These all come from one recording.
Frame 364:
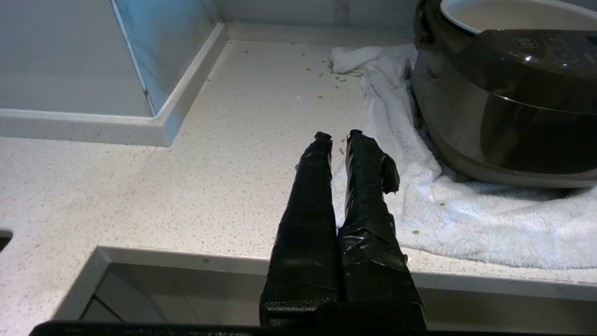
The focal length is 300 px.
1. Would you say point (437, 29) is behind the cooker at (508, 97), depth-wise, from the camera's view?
yes
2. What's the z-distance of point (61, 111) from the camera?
442 mm
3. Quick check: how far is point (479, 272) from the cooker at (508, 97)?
185 mm
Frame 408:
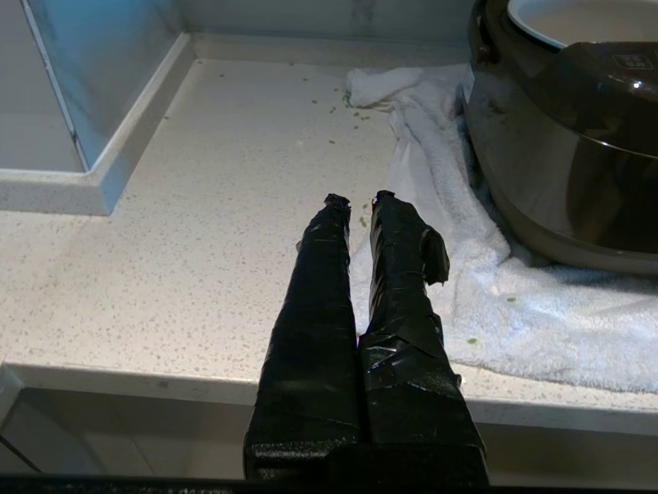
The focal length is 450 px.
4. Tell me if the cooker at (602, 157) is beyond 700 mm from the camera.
no
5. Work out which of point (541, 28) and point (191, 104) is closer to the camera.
point (541, 28)
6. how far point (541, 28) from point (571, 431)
411 mm
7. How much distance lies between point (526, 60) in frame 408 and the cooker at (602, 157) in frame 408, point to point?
115 mm
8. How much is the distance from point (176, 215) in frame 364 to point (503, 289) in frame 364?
386 mm
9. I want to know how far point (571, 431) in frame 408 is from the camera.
364 mm
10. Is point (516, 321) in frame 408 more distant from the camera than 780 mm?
no
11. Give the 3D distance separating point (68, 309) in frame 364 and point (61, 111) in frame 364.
284 mm
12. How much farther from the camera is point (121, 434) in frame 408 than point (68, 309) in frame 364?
80 mm
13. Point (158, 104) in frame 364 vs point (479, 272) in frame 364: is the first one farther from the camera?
yes
